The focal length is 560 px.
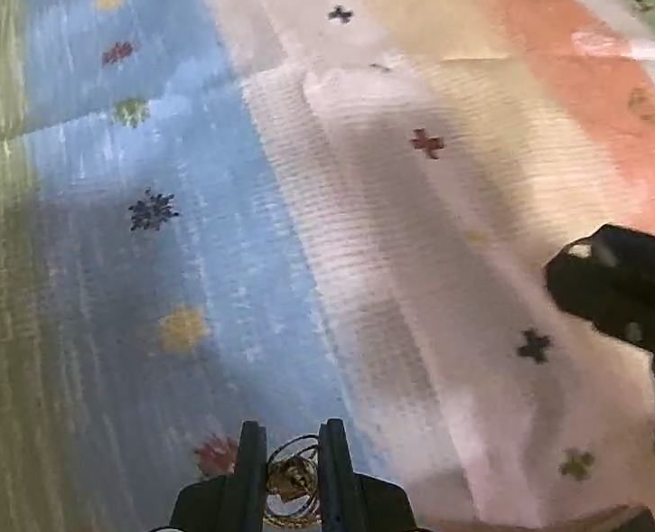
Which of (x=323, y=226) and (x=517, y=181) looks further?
(x=517, y=181)

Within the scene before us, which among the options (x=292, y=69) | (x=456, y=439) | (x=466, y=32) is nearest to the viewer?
(x=456, y=439)

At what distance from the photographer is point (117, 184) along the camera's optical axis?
24.4 cm

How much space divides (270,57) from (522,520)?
0.859 ft

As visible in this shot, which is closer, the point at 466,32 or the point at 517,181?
the point at 517,181

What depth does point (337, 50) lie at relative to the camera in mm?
302

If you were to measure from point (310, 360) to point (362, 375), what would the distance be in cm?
2.2

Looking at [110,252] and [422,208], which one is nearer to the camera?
[110,252]

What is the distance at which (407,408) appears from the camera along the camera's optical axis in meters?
0.216

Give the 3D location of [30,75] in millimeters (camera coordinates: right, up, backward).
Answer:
(-166, 111, -270)

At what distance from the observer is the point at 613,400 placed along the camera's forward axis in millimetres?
228

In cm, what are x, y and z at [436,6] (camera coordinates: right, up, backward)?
(7.5, 17.4, -34.0)

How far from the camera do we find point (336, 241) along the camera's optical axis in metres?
0.245

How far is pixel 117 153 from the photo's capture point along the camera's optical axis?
0.823 ft

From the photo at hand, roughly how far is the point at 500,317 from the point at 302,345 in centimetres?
9.0

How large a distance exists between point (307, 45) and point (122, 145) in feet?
0.397

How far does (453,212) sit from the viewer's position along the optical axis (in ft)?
0.851

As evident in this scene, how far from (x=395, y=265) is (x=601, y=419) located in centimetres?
11.8

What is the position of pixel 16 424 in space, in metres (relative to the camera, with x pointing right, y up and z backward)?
(-0.121, -0.060, -0.186)

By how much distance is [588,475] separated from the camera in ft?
0.694

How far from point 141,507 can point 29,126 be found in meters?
0.198

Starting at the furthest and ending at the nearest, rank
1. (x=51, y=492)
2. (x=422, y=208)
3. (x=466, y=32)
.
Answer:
(x=466, y=32), (x=422, y=208), (x=51, y=492)

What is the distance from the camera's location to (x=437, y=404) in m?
0.218
